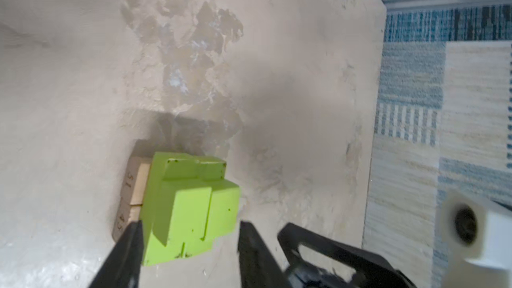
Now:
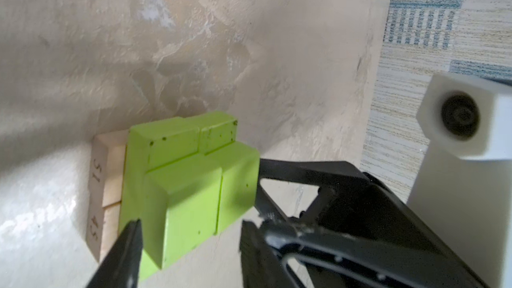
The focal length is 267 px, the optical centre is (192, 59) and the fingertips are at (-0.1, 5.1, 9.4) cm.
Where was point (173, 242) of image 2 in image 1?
[176, 226]
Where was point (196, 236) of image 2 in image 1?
[190, 232]
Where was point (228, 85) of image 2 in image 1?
[224, 141]
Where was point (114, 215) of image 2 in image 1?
[137, 213]
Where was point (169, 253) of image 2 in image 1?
[172, 236]
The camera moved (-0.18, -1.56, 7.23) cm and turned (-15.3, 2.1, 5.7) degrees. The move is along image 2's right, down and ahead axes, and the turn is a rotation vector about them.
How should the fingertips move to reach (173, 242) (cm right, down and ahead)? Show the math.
Match in image 1: (176, 226)
Lens distortion: small
Without the rotation = (176, 226) rotated by (15.3, -2.1, -5.7) degrees = (180, 141)
Shift in y = 141 - 242 = -101 px
Pixels from centre = 141 - 59 = 82 px
Depth = (focal length * move down - pixels from centre * move ahead) / shift = (267 * (-1.56) - 82 * 7.23) / (-101) = (-416.52 - 592.86) / (-101) = -1009.38 / (-101) = 10.0 cm
Right of the camera ≈ -0.7 cm
Down from the camera ≈ 6.4 cm
From the fingertips = (right, down, depth) - fingertips = (-0.7, 6.4, 10.0) - (-0.1, 5.1, 9.4) = (-0.6, 1.3, 0.6) cm
Between the fingers? maybe
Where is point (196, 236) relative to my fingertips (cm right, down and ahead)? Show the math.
Match in image 1: (190, 232)
Lens distortion: small
Without the rotation = (190, 232) rotated by (15.3, -2.1, -5.7) degrees = (193, 144)
Shift in y = 144 - 236 = -92 px
Pixels from centre = 144 - 59 = 85 px
Depth = (focal length * move down - pixels from centre * move ahead) / shift = (267 * (-1.56) - 85 * 7.23) / (-92) = (-416.52 - 614.55) / (-92) = -1031.07 / (-92) = 11.2 cm
Right of the camera ≈ 0.2 cm
Down from the camera ≈ 7.0 cm
From the fingertips = (right, down, depth) - fingertips = (0.2, 7.0, 11.2) - (-0.1, 5.1, 9.4) = (0.3, 1.9, 1.8) cm
Between the fingers? no
